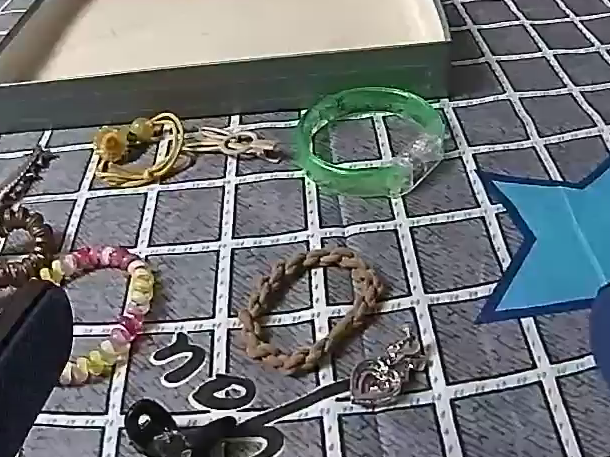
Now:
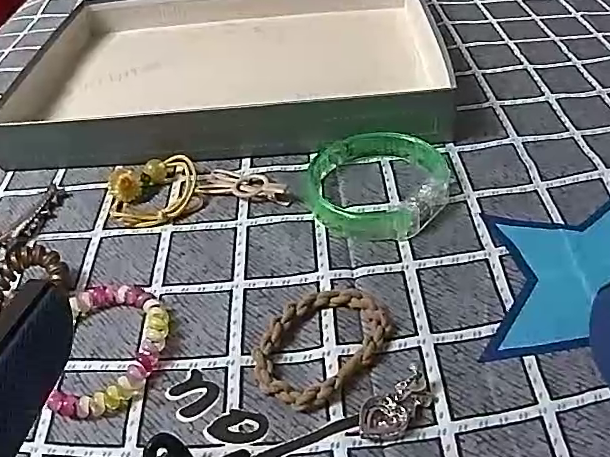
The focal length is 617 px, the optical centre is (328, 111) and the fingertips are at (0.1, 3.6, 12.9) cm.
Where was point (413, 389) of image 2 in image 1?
[406, 352]
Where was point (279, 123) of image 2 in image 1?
[269, 78]
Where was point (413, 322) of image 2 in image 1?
[406, 282]
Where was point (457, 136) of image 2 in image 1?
[452, 91]
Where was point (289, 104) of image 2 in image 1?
[279, 59]
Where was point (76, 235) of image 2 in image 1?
[61, 196]
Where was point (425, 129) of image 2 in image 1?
[419, 84]
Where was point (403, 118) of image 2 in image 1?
[396, 73]
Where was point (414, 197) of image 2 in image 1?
[407, 153]
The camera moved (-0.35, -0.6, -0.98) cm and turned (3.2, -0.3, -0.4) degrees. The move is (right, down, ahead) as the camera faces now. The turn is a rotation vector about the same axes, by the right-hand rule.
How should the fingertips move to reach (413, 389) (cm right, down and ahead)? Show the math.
In image 1: (406, 352)
Lens distortion: too large to triangulate
Estimated depth ≈ 21.5 cm
Right of the camera ≈ 3.2 cm
Down from the camera ≈ 10.5 cm
Offset = (right, down, depth) − fingertips = (3.2, 10.5, 21.5) − (0.1, 3.6, 12.9) = (3.1, 6.9, 8.6) cm
Between the fingers? no
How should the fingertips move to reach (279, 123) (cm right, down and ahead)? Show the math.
In image 1: (269, 78)
Lens distortion: small
Corrected for the turn = (269, 78) rotated by (-3.2, 0.3, 0.4) degrees = (272, 112)
Shift in y = 112 − 123 = -11 px
Pixels from centre = 112 − 111 = 1 px
Depth = (focal length × move down − pixels from centre × move ahead) / shift = (617 × (-0.6) − 1 × (-0.98)) / (-11) = (-370.2 − (-0.98)) / (-11) = -369.22 / (-11) = 33.6 cm
Right of the camera = (x − centre x) × depth / focal length = (279 − 328) × 33.6 / 617 = -2.7 cm
Down from the camera = (y − centre y) × depth / focal length = (123 − 111) × 33.6 / 617 = 0.7 cm
Offset = (right, down, depth) − fingertips = (-2.7, 0.7, 33.6) − (0.1, 3.6, 12.9) = (-2.8, -2.9, 20.7) cm
Between the fingers? no
